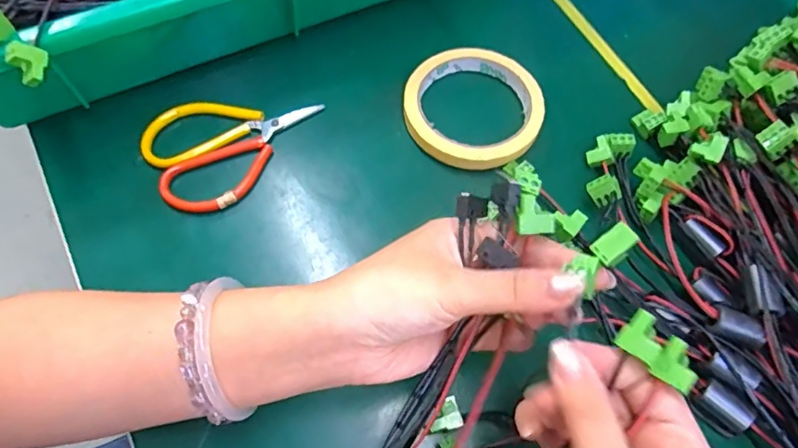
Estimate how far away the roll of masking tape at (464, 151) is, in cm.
37.2
